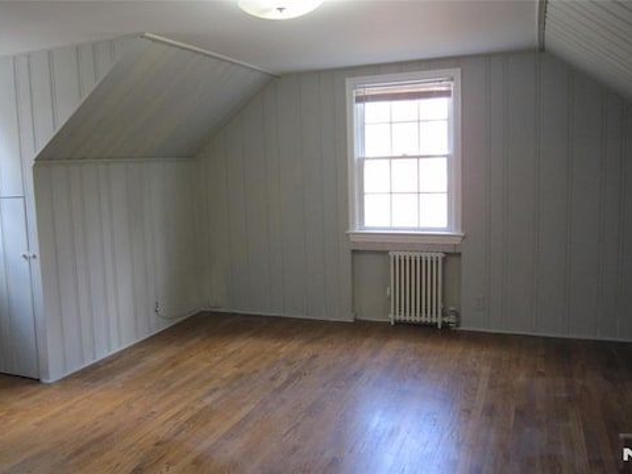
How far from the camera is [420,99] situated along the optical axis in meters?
5.26

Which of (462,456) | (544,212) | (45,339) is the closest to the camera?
(462,456)

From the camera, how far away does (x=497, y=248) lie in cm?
515

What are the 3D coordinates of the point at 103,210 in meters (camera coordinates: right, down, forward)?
(-1.74, -0.22, 4.71)

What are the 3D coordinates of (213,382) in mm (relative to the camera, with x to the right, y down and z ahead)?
(-728, 1036, 4148)

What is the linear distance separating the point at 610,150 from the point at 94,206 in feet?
13.5

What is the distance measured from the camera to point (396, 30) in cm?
397

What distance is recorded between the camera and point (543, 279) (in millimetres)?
5046

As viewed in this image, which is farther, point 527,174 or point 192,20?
point 527,174

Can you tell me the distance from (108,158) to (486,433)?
3468mm

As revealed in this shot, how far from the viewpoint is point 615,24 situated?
2.75 metres

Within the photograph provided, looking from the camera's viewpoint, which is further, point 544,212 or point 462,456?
point 544,212

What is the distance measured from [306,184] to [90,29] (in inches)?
102

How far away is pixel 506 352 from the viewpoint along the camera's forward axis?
184 inches

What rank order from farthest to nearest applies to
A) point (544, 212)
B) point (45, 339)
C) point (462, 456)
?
point (544, 212) → point (45, 339) → point (462, 456)

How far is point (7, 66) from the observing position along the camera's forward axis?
4172 mm

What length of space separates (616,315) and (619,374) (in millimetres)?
848

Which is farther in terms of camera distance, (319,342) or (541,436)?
(319,342)

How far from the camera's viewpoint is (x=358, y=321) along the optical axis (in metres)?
5.65

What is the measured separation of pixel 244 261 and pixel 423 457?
3333mm

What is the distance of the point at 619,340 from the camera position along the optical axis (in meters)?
4.88

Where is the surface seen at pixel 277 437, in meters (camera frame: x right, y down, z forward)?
(-0.22, 1.13, 3.30)

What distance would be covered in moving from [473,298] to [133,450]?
325cm
